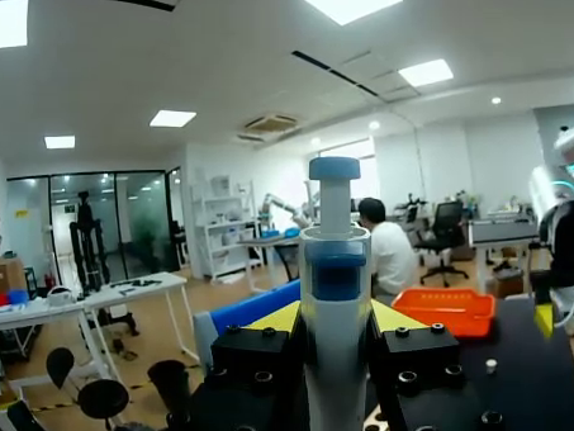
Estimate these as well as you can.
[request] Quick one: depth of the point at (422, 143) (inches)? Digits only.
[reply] 191.2
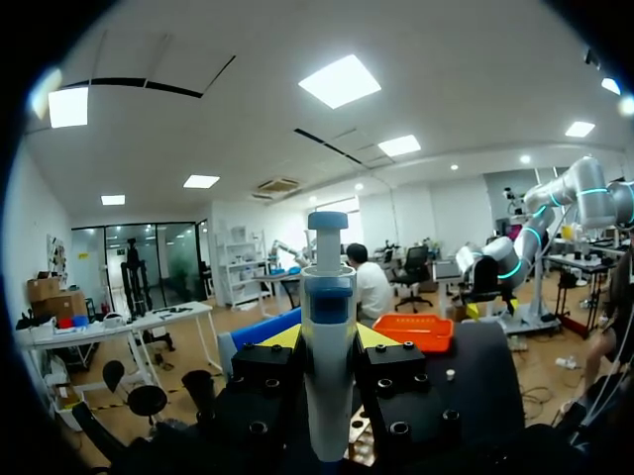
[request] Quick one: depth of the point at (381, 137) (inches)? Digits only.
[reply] 107.3
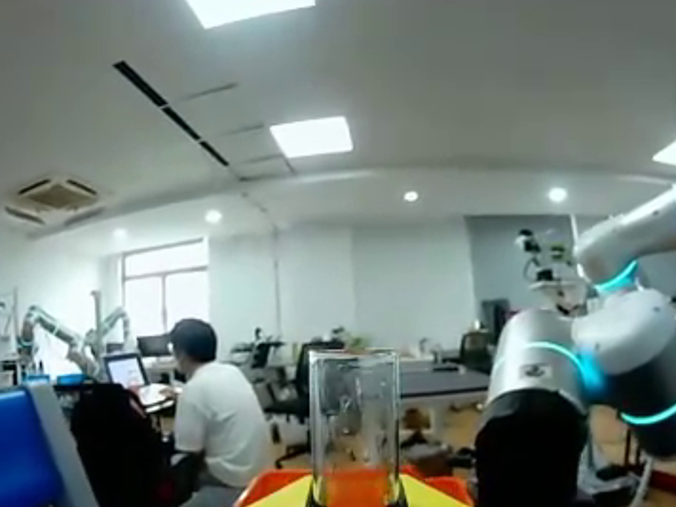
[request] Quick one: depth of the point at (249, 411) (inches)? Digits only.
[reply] 65.4
